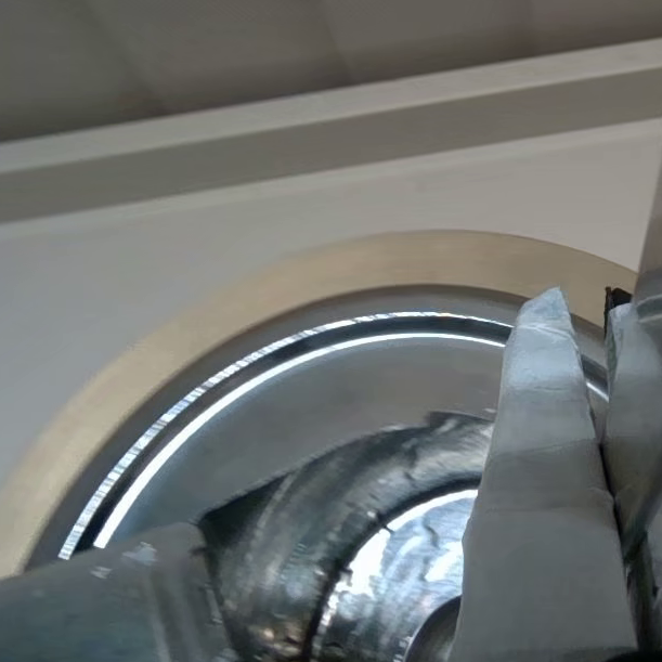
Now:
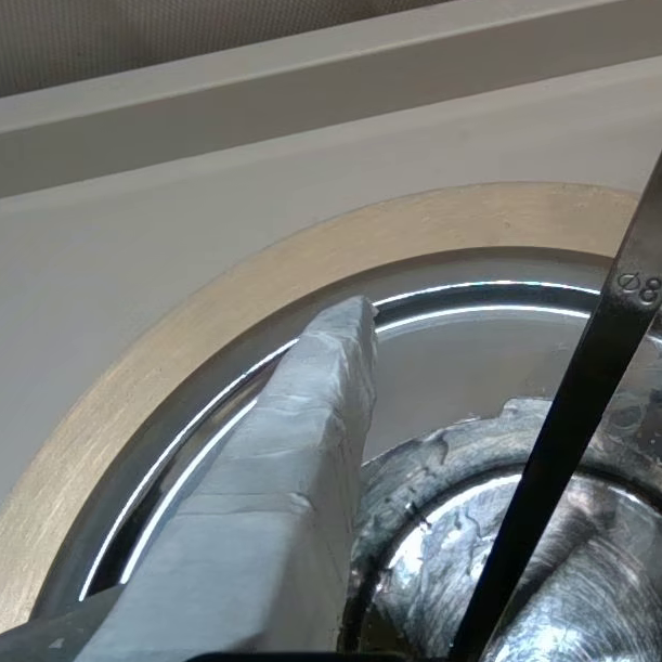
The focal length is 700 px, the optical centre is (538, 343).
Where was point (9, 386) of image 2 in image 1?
[19, 378]
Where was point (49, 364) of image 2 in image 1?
[54, 362]
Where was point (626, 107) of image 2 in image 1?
[559, 172]
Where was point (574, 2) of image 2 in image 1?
[516, 84]
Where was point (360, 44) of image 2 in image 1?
[334, 110]
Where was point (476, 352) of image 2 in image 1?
[409, 372]
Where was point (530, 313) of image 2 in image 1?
[454, 341]
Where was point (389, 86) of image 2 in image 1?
[358, 144]
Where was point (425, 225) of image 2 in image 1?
[378, 263]
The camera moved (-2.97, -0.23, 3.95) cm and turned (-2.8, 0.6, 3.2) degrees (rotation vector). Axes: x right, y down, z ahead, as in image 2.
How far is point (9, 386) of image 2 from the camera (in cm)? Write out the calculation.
In image 1: (19, 378)
Lens distortion: too large to triangulate
Depth by eye ~ 21.7 cm
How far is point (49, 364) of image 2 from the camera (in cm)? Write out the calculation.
In image 1: (54, 362)
Lens distortion: too large to triangulate
Depth by eye ~ 22.0 cm
